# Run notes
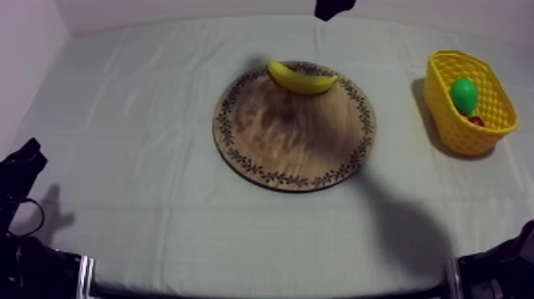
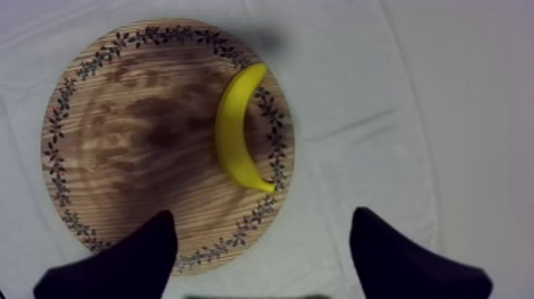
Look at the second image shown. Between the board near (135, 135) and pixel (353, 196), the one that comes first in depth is the board near (135, 135).
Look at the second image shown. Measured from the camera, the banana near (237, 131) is 32.9 centimetres away.
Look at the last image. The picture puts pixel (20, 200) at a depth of 28.3 centimetres.
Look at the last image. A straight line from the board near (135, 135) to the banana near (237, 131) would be 11.8 centimetres long.
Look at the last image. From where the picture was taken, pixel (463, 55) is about 34.8 centimetres away.
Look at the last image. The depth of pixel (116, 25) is 30.9 centimetres.
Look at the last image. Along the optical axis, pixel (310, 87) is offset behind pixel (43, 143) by 10.2 centimetres.
